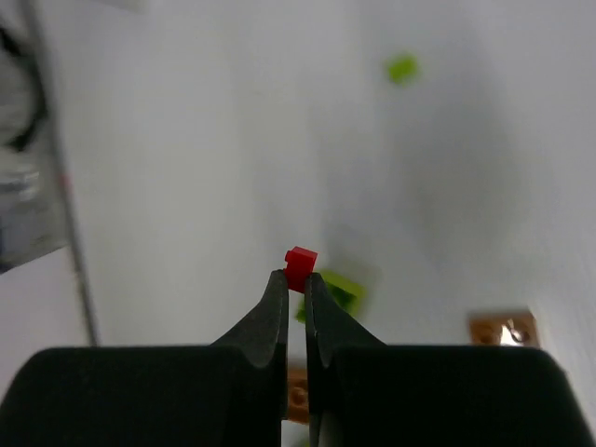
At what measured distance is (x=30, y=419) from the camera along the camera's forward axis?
0.099ft

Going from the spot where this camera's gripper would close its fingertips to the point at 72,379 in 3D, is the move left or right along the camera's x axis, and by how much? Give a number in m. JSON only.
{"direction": "left", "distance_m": 0.018}

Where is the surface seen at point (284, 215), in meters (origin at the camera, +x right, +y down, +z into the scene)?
(-0.013, -0.008, 0.237)

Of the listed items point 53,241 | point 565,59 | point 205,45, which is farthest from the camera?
point 53,241

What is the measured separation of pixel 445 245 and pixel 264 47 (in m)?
0.169

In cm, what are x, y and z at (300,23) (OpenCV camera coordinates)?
(-0.3, -12.8, 22.8)

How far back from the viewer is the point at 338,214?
22.2 centimetres

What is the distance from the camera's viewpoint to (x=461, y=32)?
19.1 centimetres

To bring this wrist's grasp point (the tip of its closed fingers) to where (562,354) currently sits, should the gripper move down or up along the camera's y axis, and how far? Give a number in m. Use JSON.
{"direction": "down", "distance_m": 0.040}

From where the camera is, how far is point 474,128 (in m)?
0.190

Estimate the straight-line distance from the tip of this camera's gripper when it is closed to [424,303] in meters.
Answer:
0.091

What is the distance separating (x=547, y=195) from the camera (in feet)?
0.585

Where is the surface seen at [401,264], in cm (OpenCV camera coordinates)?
(5.5, 2.1, 20.8)

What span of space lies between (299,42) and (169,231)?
6.40 inches

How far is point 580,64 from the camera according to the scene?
0.562 ft

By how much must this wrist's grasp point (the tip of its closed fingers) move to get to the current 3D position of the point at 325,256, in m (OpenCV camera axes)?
(0.016, -0.004, 0.077)

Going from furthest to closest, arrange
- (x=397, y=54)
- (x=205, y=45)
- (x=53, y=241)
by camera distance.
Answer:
1. (x=53, y=241)
2. (x=205, y=45)
3. (x=397, y=54)

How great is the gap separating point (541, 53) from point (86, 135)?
333mm

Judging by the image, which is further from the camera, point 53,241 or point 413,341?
point 53,241

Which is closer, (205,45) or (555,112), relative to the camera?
(555,112)

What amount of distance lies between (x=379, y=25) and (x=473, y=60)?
57 mm

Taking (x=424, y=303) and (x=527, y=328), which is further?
(x=424, y=303)

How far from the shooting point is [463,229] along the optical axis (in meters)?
0.194

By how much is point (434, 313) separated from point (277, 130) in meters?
0.146

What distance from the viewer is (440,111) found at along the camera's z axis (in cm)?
19.7

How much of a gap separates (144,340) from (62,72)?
24.7cm

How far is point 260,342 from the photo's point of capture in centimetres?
8.0
